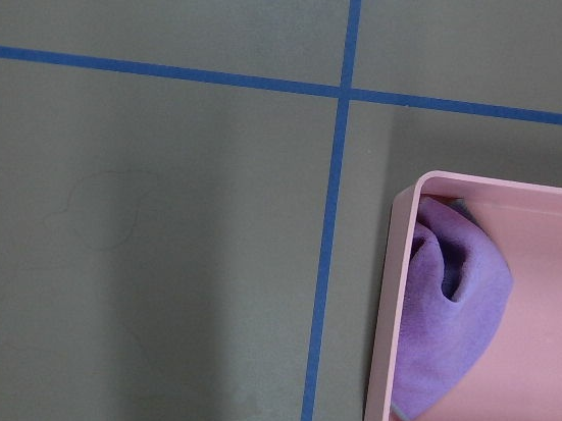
Judging from the image, how far is the tray seen at (551, 263) from point (351, 324)? -> 18.6 cm
Figure out the depth difference between the tray seen at (551, 263) and the closer cloth seen at (450, 304) -> 10.7 cm
From the camera, how far is point (224, 315)? -> 41.5 cm
please estimate depth for point (351, 324) -> 41.5 cm
Estimate the distance from the camera to point (396, 390). -> 38.2 cm
